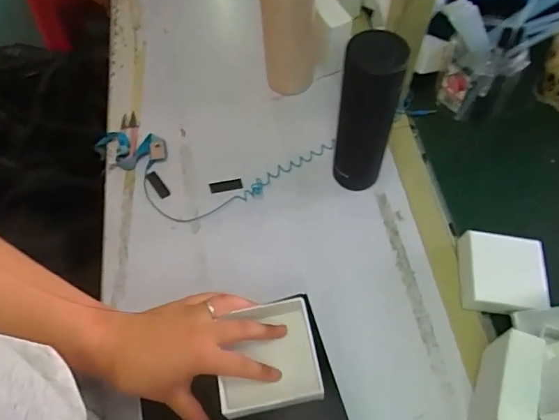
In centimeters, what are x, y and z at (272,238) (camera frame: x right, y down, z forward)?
(-1.0, 3.8, 59.6)

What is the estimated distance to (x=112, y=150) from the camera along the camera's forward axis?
654 millimetres

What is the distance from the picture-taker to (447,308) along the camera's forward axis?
531 mm

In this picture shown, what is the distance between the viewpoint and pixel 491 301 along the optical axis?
0.497 m

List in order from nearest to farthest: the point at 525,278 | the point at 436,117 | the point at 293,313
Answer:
the point at 293,313 < the point at 525,278 < the point at 436,117

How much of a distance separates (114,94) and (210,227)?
35.0 centimetres

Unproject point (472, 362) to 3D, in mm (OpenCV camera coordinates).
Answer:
(218, 172, 505)

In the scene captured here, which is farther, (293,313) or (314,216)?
(314,216)

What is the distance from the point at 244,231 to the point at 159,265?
116mm

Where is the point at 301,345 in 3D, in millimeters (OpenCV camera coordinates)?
(21, 131, 435)

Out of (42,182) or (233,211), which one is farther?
(42,182)

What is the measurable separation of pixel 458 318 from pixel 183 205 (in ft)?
1.225

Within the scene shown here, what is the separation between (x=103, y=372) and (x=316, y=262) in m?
0.291

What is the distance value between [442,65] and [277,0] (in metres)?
0.265

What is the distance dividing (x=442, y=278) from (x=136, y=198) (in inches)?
16.03

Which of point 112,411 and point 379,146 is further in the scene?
point 379,146

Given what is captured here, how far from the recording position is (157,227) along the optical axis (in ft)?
1.941

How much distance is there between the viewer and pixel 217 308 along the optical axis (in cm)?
42.0

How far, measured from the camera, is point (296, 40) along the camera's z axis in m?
0.696

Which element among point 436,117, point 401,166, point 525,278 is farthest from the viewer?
point 436,117

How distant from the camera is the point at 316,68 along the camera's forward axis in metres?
0.721

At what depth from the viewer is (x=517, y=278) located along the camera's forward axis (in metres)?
0.512

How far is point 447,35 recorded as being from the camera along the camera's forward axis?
26.81 inches
